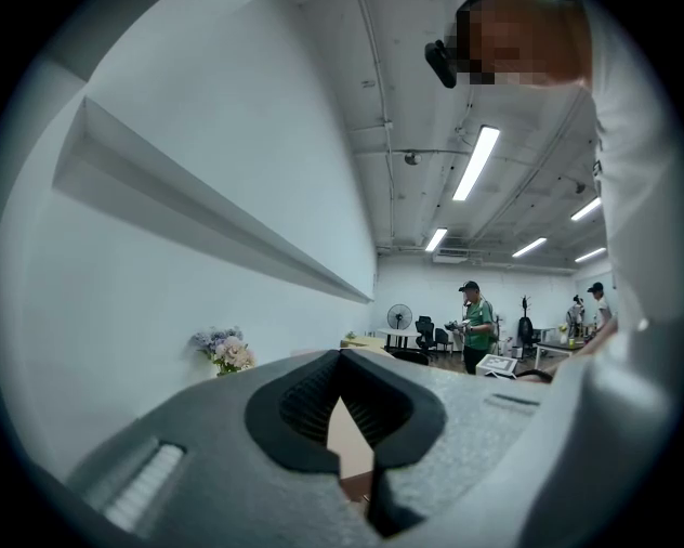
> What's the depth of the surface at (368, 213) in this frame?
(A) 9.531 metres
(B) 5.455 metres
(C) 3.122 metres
C
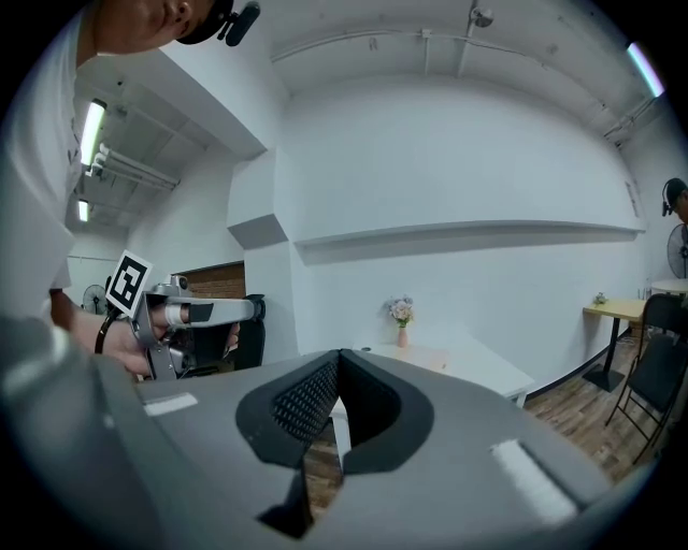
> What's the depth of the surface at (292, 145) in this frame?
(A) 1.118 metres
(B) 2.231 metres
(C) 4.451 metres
A
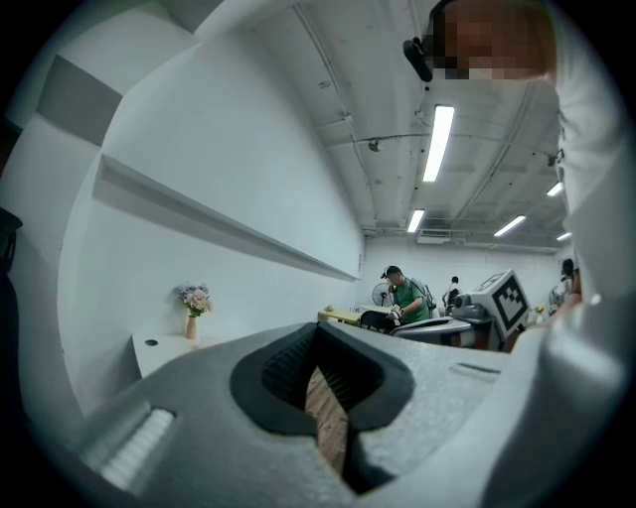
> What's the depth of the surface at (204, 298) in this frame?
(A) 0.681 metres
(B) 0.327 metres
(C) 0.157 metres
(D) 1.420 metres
A
